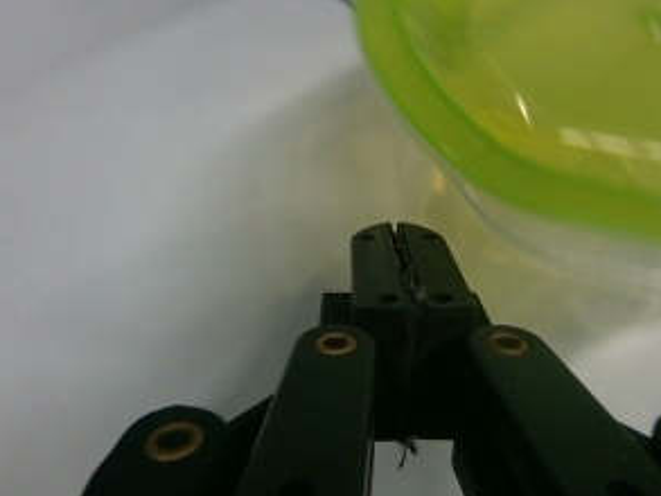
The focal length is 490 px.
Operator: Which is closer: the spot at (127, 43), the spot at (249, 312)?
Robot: the spot at (249, 312)
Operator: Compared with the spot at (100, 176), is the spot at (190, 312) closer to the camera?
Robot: yep
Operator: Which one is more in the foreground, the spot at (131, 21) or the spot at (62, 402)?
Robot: the spot at (62, 402)
